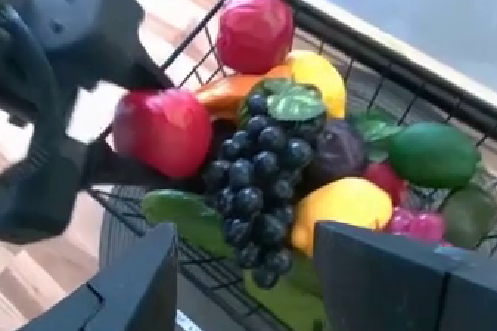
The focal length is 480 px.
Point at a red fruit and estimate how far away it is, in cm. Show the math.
Pixel: (254, 28)
Opposite edges: (218, 28), (292, 36)
Apparent size = sqrt((292 - 218)**2 + (36 - 28)**2) = 74 px
Physical size ~ 5.8 cm
Distance = focal length * physical size / apparent size = 480 * 5.8 / 74 = 37.6 cm
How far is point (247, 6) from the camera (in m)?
0.366
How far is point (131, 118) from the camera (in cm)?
32.7
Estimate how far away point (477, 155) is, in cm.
33.5
